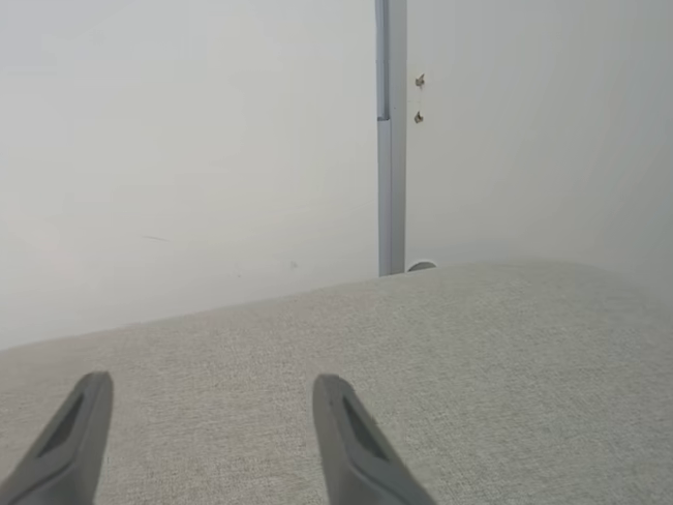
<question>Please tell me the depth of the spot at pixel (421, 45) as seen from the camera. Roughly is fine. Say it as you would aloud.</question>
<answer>fifty-nine centimetres</answer>
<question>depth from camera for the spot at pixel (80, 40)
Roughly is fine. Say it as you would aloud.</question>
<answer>forty-four centimetres</answer>
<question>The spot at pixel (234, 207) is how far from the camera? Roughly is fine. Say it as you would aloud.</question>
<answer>fifty-five centimetres</answer>
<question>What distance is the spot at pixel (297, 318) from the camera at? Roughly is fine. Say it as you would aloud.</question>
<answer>thirty-eight centimetres</answer>
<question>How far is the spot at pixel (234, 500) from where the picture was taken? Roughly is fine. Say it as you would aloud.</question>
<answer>twenty-two centimetres</answer>
